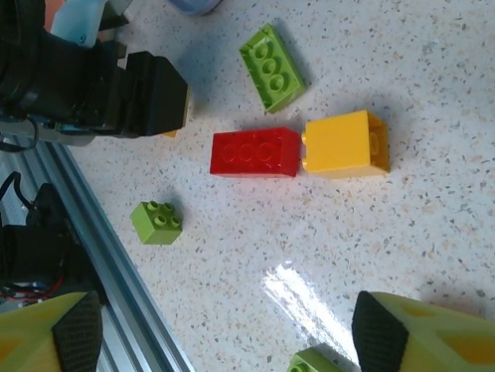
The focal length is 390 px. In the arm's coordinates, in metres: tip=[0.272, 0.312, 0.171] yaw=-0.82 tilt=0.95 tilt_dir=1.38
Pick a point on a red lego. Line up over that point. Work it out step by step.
Red lego: at (254, 151)
Where the gripper would land: (413, 284)
Offset right in the picture ≈ -0.087 m
Offset up in the picture ≈ 0.089 m
Picture right, in the arm's axes = (cos(yaw), sin(yaw)) = (cos(-0.82), sin(-0.82)) = (0.682, -0.731)
Picture up, in the arm's axes = (-sin(yaw), cos(yaw)) = (0.731, 0.682)
Move = offset right × picture right + offset up × picture up = -0.087 × (0.682, -0.731) + 0.089 × (0.731, 0.682) = (0.006, 0.124) m
New position = tip + move = (0.272, 0.312) + (0.006, 0.124) = (0.278, 0.436) m
Length of the move = √(0.006² + 0.124²) = 0.124 m
Lined up before moving (within 0.02 m)? 0.124 ≥ 0.02, so no
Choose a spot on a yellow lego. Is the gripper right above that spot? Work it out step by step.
Yellow lego: at (346, 144)
Where the gripper would land: (413, 284)
Offset right in the picture ≈ -0.017 m
Offset up in the picture ≈ 0.077 m
Picture right, in the arm's axes = (cos(yaw), sin(yaw)) = (cos(-0.82), sin(-0.82)) = (0.682, -0.731)
Picture up, in the arm's axes = (-sin(yaw), cos(yaw)) = (0.731, 0.682)
Move = offset right × picture right + offset up × picture up = -0.017 × (0.682, -0.731) + 0.077 × (0.731, 0.682) = (0.045, 0.065) m
New position = tip + move = (0.272, 0.312) + (0.045, 0.065) = (0.317, 0.377) m
Length of the move = √(0.045² + 0.065²) = 0.079 m
Lined up (within 0.02 m)? 0.079 ≥ 0.02, so no
